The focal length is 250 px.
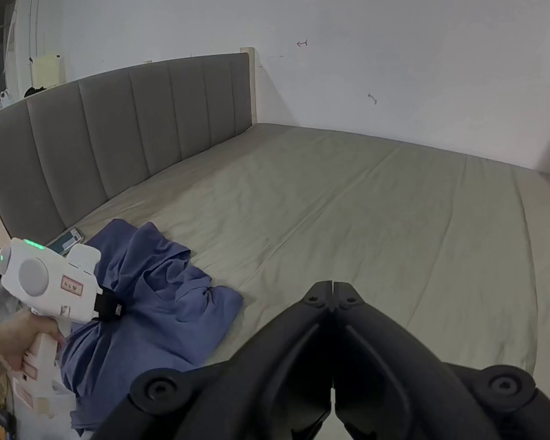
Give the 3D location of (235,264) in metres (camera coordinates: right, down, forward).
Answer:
(-0.073, 0.081, 0.455)

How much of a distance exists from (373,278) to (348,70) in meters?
0.88

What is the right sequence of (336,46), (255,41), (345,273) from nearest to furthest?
(345,273)
(336,46)
(255,41)

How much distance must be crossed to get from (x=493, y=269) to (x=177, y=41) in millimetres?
1807

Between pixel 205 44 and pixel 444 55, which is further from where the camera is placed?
pixel 205 44

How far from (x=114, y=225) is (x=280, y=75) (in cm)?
94.4

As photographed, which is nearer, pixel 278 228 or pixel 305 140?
pixel 278 228

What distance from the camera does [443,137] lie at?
824mm

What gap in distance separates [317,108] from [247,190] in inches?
24.87

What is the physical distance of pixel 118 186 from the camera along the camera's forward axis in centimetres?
68.6

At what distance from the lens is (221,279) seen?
429mm

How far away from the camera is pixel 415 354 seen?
58 millimetres

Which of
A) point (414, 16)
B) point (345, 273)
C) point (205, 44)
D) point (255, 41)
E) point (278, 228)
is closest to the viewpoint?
point (345, 273)

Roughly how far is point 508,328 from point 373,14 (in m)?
1.09

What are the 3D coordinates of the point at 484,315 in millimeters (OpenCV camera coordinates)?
(318, 172, 287)

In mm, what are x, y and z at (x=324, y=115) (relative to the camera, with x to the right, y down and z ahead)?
(217, -473, 1050)

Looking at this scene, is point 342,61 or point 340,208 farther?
point 342,61

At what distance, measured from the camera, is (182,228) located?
0.55 metres

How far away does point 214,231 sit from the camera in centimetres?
53.5

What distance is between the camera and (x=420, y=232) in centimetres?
46.9

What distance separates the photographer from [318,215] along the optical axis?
0.55 metres

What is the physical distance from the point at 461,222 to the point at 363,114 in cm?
68.2

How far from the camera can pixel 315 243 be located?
1.578 feet
